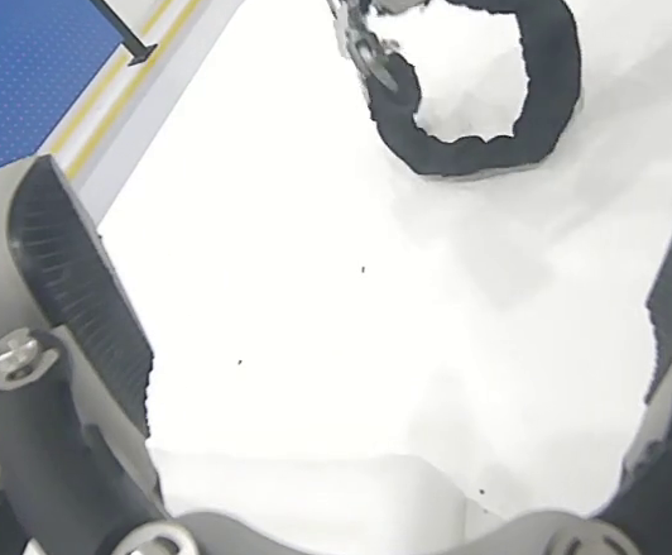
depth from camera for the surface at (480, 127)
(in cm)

38.1 centimeters.

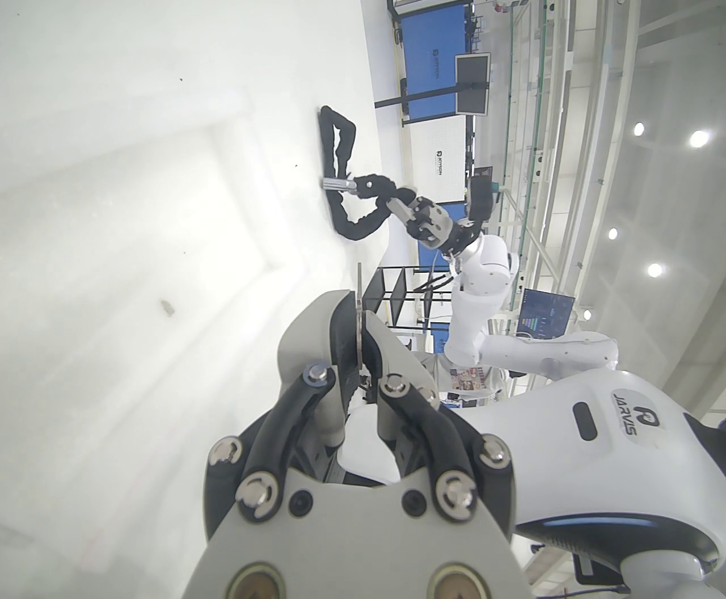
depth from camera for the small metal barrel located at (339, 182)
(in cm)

40.8 centimeters.

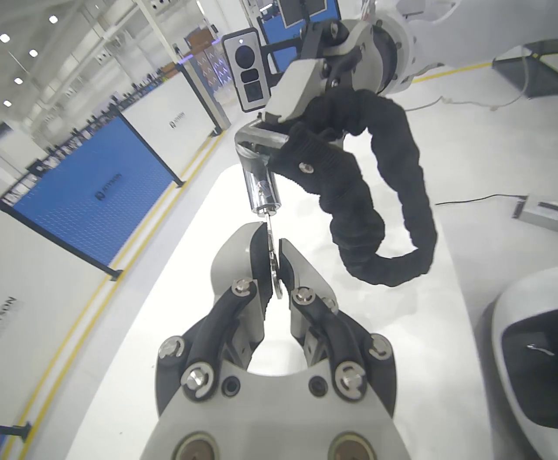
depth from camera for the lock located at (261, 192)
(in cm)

12.4 centimeters.

